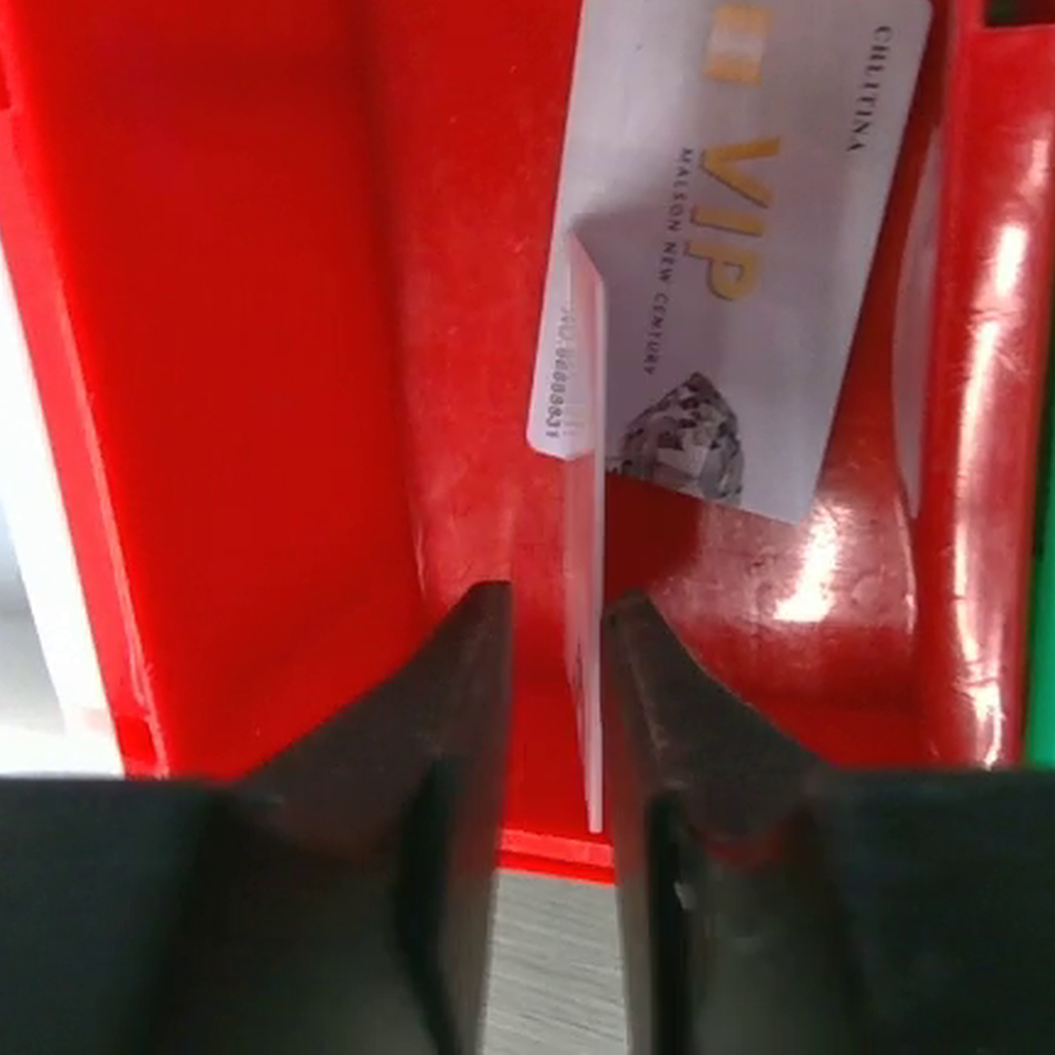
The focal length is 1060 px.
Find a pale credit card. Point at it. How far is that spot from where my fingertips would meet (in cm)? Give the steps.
Where the fingertips would meet: at (550, 609), depth ≈ 14.9 cm
Pale credit card: at (747, 69), depth ≈ 16.3 cm
Ahead = object depth - fingertip depth = 16.3 - 14.9 = 1.4 cm
Right of the fingertips ≈ 3.0 cm
Down from the fingertips ≈ -8.2 cm
Straight-line distance = √(ahead² + right² + down²) = √(1.4² + 3.0² + (-8.2)²) = 8.8 cm
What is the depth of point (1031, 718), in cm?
10.8
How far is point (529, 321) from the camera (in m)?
0.189
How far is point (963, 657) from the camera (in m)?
0.109
